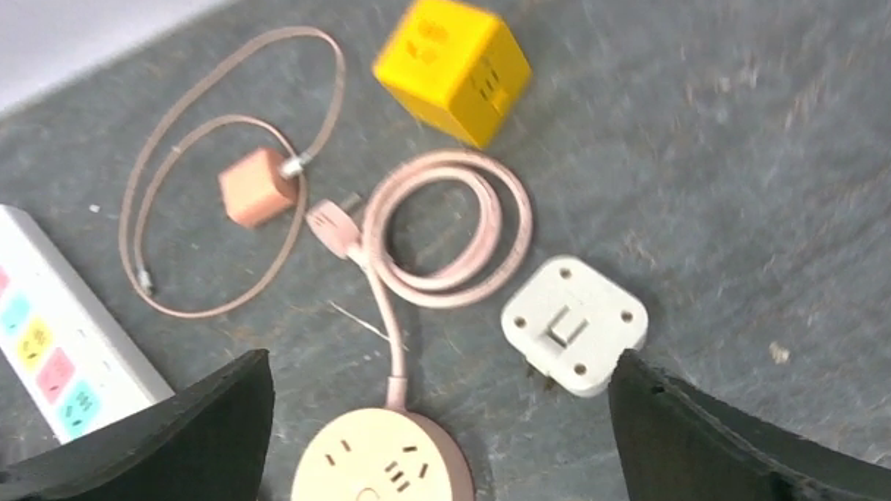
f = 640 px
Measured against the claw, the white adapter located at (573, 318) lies right.
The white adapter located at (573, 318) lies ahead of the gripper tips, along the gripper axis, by 4 in.
